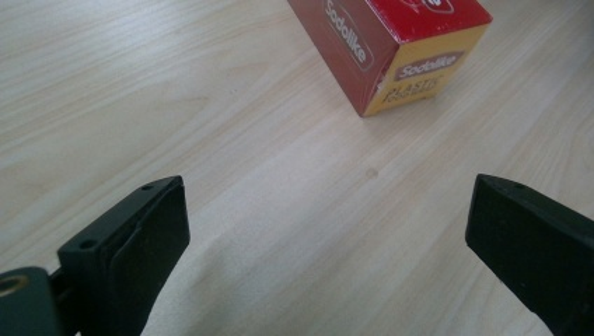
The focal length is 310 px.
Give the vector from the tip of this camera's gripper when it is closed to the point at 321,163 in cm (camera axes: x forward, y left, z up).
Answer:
(3.9, -0.2, 1.0)

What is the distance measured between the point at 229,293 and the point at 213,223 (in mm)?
30

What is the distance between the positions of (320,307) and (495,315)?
7.6 centimetres

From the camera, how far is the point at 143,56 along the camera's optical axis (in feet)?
0.560

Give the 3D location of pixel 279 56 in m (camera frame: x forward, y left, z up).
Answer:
(0.182, 0.011, 0.067)

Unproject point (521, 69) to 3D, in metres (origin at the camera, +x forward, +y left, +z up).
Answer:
(0.198, -0.147, 0.065)

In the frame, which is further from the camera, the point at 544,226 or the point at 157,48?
the point at 157,48

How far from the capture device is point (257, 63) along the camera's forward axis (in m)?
0.178

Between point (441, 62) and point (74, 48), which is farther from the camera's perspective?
point (74, 48)

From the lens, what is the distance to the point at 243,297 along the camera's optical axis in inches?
4.79

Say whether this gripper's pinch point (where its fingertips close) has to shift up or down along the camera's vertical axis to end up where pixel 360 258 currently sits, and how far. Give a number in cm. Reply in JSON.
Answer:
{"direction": "down", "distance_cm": 3.2}

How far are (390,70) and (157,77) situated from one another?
0.122 meters

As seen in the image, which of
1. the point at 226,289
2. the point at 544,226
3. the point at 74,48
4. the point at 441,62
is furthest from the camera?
the point at 74,48

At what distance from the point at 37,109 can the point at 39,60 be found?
33 millimetres

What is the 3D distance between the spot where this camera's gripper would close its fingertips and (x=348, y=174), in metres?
0.041

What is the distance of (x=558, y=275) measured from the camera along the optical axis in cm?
6.4

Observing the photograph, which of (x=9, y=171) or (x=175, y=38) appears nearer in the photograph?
(x=9, y=171)

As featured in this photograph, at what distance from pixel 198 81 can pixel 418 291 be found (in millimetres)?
151

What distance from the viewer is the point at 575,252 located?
6.1 centimetres

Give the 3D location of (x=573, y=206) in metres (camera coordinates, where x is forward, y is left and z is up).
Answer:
(0.156, -0.143, -0.020)

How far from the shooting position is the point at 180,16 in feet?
0.619

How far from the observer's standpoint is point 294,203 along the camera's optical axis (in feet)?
0.464

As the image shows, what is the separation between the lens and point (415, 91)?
0.536 feet

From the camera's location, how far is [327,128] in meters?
0.162

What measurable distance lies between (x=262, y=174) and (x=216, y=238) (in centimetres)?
3.6

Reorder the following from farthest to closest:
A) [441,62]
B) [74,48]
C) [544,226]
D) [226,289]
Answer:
[74,48], [441,62], [226,289], [544,226]

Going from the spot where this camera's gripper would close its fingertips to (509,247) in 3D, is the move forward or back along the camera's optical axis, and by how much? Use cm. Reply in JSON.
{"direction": "back", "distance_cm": 3.7}
